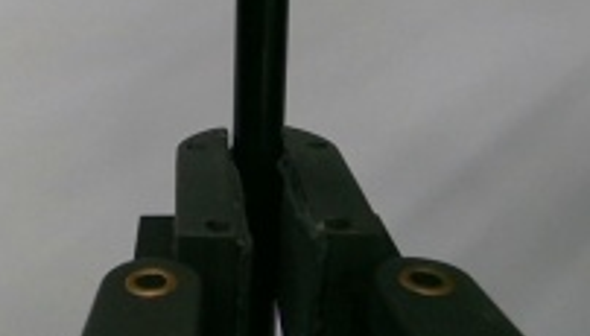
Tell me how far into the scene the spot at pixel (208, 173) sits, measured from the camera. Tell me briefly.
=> The spot at pixel (208, 173) sits 3.5 inches from the camera.
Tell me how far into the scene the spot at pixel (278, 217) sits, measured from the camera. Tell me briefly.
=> The spot at pixel (278, 217) sits 3.7 inches from the camera.
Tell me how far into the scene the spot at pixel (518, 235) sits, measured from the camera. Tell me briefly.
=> The spot at pixel (518, 235) sits 8.1 inches from the camera.
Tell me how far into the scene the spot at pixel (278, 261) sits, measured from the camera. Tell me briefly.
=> The spot at pixel (278, 261) sits 3.7 inches from the camera.
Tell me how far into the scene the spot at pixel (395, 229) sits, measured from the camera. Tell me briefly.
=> The spot at pixel (395, 229) sits 8.0 inches from the camera.
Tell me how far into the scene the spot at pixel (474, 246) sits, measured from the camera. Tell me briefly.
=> The spot at pixel (474, 246) sits 7.9 inches from the camera.
